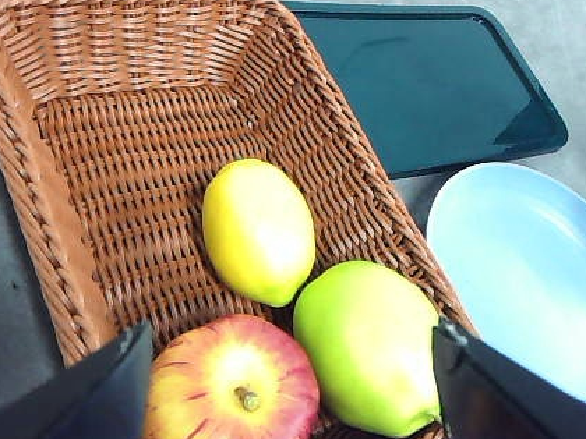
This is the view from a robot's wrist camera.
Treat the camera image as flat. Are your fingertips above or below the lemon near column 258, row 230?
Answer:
below
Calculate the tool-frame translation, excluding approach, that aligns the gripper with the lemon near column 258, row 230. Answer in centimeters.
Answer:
left by 1.7 cm, down by 4.3 cm
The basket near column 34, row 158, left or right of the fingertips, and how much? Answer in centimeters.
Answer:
left by 11.4 cm
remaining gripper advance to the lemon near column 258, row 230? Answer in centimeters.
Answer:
16.8 cm
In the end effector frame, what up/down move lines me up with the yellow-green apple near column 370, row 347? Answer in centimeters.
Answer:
down by 8.1 cm
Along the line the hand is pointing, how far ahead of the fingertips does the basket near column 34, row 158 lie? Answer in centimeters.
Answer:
15.6 cm
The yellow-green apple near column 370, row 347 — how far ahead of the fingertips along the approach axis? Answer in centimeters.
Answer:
12.6 cm
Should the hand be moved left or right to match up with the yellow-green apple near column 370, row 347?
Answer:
right
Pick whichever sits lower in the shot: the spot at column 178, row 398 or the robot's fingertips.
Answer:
the spot at column 178, row 398
